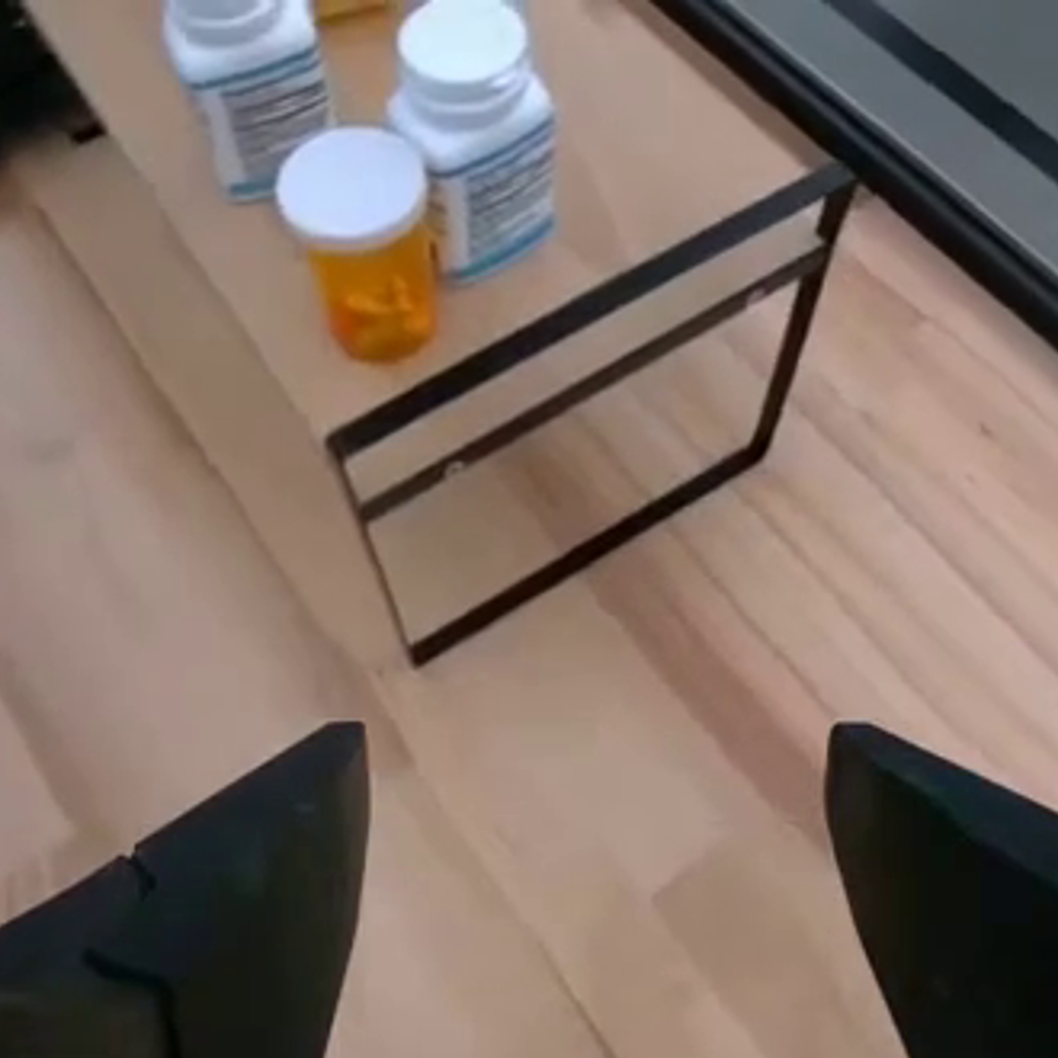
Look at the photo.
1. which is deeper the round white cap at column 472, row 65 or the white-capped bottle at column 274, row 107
The white-capped bottle
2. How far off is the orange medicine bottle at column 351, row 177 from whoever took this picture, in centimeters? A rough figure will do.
31 centimeters
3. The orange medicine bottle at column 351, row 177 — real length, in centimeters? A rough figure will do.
8 centimeters
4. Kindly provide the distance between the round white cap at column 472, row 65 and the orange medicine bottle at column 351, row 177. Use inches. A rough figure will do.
2 inches
